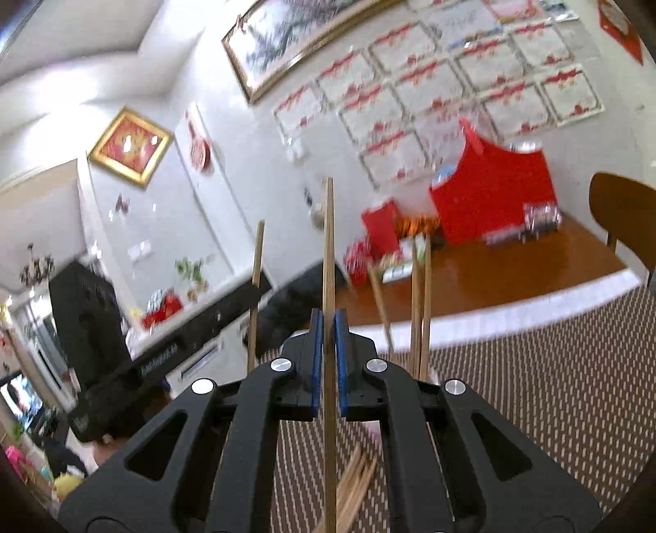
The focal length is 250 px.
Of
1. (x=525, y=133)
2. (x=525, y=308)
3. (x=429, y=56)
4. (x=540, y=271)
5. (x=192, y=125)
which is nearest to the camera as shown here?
(x=525, y=308)

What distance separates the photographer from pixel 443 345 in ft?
1.214

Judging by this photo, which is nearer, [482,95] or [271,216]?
[482,95]

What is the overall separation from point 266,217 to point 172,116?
4.116 feet

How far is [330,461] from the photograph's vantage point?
0.284 feet

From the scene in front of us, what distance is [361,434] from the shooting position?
27.8 centimetres

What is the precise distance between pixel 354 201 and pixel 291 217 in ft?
1.234

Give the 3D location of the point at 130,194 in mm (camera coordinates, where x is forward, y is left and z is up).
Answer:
(1196, 1245, 365)

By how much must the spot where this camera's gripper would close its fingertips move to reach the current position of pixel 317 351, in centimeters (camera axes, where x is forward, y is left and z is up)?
(-3.9, 0.6, -0.1)

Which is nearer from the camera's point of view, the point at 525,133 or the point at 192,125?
the point at 525,133

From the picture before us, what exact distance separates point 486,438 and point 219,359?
4.401ft

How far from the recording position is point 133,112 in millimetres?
1216

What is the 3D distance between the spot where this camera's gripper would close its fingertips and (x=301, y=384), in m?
0.056

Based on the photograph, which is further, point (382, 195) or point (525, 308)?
point (382, 195)

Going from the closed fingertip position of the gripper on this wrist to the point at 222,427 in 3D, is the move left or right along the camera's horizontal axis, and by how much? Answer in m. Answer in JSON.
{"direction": "left", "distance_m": 0.035}

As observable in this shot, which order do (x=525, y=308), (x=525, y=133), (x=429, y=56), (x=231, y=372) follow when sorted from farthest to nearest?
(x=231, y=372), (x=429, y=56), (x=525, y=133), (x=525, y=308)

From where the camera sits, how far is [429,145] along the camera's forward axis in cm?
84.1

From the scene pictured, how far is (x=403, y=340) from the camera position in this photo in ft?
1.454

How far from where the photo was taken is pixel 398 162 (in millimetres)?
929

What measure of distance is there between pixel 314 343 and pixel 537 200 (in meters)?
0.795

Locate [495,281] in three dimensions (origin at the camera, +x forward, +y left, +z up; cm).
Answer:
(45.6, -35.5, -6.2)

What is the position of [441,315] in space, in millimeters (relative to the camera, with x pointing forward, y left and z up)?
(457, -222, -123)

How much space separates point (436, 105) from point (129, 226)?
169.3 cm

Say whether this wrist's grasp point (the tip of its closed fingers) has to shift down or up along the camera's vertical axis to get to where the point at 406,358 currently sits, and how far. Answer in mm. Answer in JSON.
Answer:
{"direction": "down", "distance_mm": 141}

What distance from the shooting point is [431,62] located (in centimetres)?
68.9

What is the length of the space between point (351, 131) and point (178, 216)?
1231 millimetres

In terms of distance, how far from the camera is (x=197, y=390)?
0.062 m
